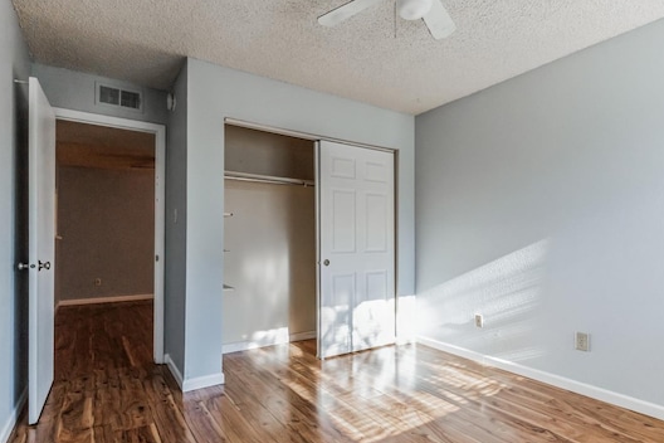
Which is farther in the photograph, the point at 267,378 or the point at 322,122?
the point at 322,122

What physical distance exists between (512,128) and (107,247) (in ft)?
21.5

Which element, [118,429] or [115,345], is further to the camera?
[115,345]

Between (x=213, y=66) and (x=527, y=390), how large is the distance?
343cm

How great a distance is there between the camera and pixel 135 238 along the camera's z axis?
6.97 metres

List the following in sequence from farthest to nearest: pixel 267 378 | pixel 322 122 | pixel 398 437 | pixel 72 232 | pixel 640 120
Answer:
pixel 72 232
pixel 322 122
pixel 267 378
pixel 640 120
pixel 398 437

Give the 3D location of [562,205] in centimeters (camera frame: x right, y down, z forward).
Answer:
(175, -12, 294)

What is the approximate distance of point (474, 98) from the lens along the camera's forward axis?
3.67 meters

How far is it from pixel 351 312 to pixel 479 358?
1245 mm

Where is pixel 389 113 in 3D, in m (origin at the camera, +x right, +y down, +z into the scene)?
(0.61, -1.14, 4.15)

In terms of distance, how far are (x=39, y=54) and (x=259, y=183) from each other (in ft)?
6.73

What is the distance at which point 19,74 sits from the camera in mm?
2541

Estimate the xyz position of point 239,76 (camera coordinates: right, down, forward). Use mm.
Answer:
(-756, -1183, 3197)

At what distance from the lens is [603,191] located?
2711 mm

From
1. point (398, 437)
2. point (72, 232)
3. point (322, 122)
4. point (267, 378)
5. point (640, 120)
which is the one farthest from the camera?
point (72, 232)

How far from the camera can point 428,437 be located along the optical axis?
215 centimetres

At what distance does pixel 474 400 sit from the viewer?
265cm

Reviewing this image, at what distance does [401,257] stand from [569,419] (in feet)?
6.87

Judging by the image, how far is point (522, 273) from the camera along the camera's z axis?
3.19 meters

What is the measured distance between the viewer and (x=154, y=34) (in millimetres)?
2651

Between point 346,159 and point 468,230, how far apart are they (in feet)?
4.46

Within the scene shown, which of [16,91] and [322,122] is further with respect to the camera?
[322,122]

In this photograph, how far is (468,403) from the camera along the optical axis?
8.57ft
